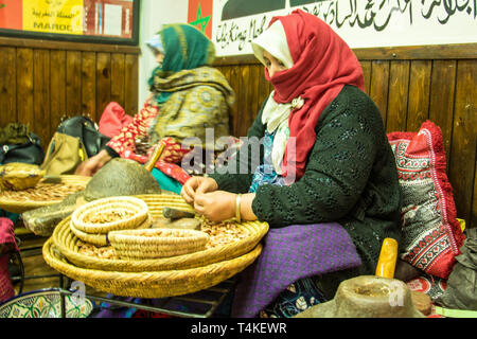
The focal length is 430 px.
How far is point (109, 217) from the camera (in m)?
1.32
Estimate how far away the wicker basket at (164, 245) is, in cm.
104.8
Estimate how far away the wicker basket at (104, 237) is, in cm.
120.4
